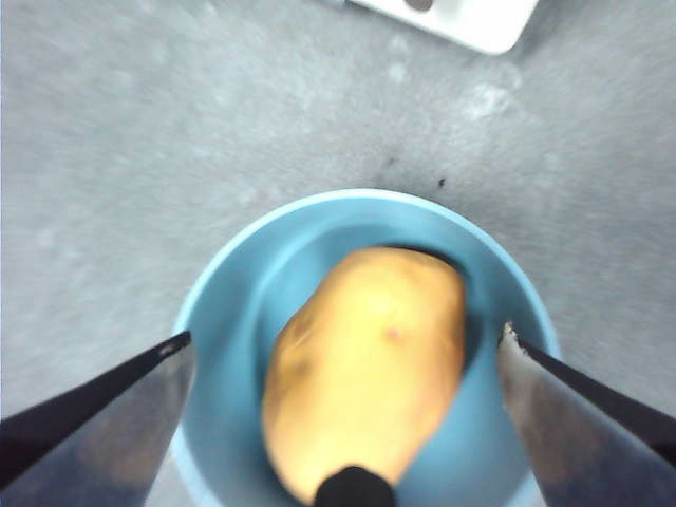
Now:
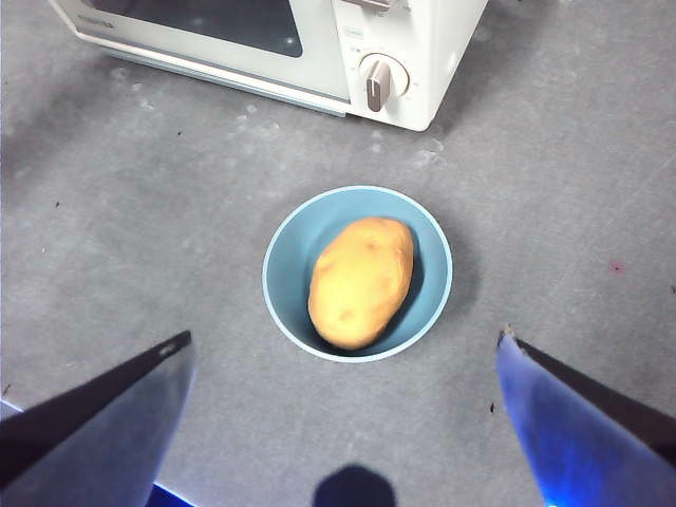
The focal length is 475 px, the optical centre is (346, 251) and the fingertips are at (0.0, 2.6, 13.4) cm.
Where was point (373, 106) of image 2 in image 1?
[415, 2]
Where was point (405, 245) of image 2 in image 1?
[456, 323]
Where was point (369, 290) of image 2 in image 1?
[388, 433]
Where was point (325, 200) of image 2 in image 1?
[299, 209]
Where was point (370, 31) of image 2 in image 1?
out of view
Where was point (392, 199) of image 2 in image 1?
[428, 216]
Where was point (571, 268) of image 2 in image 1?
out of view
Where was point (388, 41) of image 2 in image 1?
out of view
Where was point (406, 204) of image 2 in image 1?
[453, 226]
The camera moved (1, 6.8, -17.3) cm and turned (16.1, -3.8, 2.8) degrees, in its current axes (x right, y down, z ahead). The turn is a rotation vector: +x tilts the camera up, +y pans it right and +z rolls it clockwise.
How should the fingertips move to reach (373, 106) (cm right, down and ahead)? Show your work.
Same point in image 1: (415, 2)
Lens distortion: small
With the camera's turn undone = (415, 2) rotated by (-16.1, 3.8, -2.8) degrees = (431, 149)
Shift in x = 431 - 373 = 58 px
Pixels from centre = 431 - 346 = 85 px
Depth = (focal length · move right - pixels from centre · move ahead) / shift = (475 · 1 - 85 · (-17.3)) / 58 = (475 - (-1470.5)) / 58 = 1945.5 / 58 = 33.5 cm
Right of the camera = (x - centre x) · depth / focal length = (373 - 346) · 33.5 / 475 = 1.9 cm
Down from the camera = (y - centre y) · depth / focal length = (106 - 251) · 33.5 / 475 = -10.2 cm
Offset = (right, down, depth) - fingertips = (1.9, -10.2, 33.5) - (0.0, 2.6, 13.4) = (1.9, -12.8, 20.1) cm
Would the fingertips close on that exact spot? no
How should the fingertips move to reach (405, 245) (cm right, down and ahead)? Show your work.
Same point in image 1: (456, 323)
Lens distortion: small
With the camera's turn undone = (456, 323) rotated by (-16.1, 3.8, -2.8) degrees = (509, 465)
Shift in y = 465 - 245 = 220 px
Pixels from centre = 465 - 251 = 214 px
Depth = (focal length · move down - pixels from centre · move ahead) / shift = (475 · 6.8 - 214 · (-17.3)) / 220 = (3230 - (-3702.2)) / 220 = 6932.2 / 220 = 31.5 cm
Right of the camera = (x - centre x) · depth / focal length = (405 - 346) · 31.5 / 475 = 3.9 cm
Down from the camera = (y - centre y) · depth / focal length = (245 - 251) · 31.5 / 475 = -0.4 cm
Offset = (right, down, depth) - fingertips = (3.9, -0.4, 31.5) - (0.0, 2.6, 13.4) = (3.9, -3.0, 18.1) cm
Would the fingertips close on that exact spot? no
